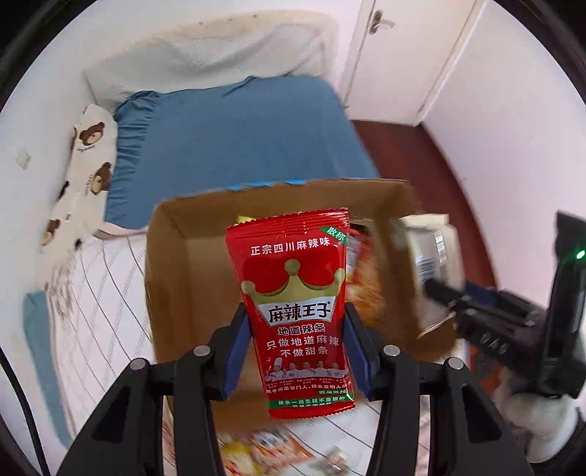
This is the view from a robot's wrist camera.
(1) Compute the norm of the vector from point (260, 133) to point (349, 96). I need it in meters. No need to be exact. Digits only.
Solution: 1.1
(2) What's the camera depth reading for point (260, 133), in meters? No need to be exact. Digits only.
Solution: 0.9
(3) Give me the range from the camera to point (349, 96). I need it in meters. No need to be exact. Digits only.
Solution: 1.4
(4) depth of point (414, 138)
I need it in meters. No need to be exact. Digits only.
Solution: 1.7
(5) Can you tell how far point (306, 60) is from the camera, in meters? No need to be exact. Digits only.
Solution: 1.0
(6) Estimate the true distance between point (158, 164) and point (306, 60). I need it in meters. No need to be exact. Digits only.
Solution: 1.0
